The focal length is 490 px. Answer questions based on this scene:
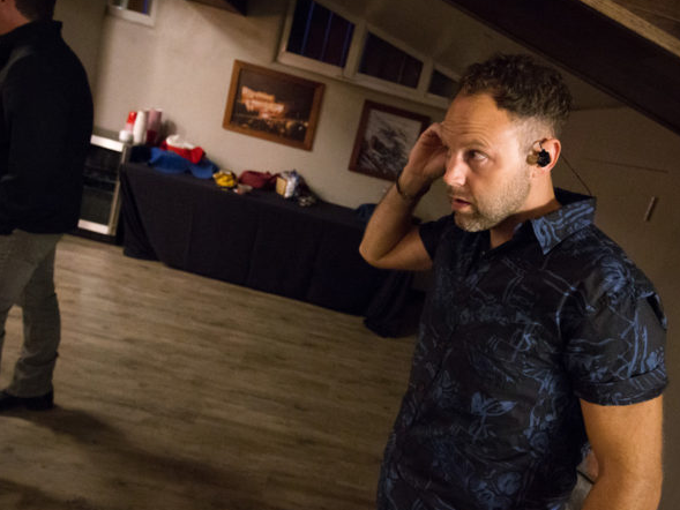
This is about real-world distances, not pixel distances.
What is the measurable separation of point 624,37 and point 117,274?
402 centimetres

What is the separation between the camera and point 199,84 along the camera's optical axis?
5.03m

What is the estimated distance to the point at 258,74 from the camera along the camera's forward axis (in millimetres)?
4969

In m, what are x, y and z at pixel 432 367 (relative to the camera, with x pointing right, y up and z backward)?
(0.20, -0.24, -1.05)

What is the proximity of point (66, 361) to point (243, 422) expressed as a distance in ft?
3.50

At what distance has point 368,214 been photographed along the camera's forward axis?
4.77 metres

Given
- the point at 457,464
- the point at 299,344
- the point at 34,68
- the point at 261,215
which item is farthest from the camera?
the point at 261,215

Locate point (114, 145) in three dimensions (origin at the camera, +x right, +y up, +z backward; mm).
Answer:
(-2054, 996, -4478)

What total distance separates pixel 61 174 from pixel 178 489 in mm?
1365

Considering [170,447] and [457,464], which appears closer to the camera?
[457,464]

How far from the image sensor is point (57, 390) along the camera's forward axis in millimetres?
2492

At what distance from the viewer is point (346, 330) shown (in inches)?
161

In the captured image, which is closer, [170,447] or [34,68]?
[34,68]

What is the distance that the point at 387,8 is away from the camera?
387 cm

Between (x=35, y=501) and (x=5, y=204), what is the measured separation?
1.12 m

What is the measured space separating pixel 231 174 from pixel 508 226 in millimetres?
4060

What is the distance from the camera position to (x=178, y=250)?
177 inches

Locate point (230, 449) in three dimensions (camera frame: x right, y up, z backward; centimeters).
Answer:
(-53, -94, -237)

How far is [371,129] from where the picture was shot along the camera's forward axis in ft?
16.7

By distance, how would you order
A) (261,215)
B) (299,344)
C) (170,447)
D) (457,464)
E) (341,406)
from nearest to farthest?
(457,464), (170,447), (341,406), (299,344), (261,215)

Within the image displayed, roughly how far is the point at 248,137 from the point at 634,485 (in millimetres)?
4872

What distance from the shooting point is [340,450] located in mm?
2555
